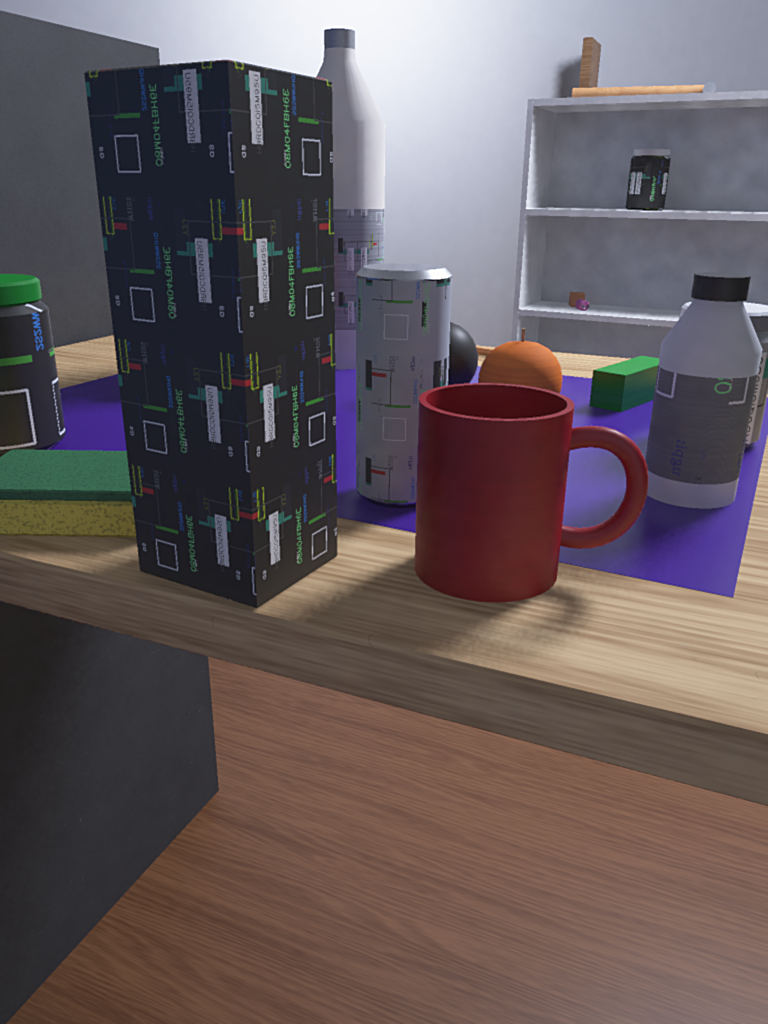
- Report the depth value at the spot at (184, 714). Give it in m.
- 1.315 metres.
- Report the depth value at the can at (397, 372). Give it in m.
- 0.441 metres.
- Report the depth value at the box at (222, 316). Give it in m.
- 0.317 metres.
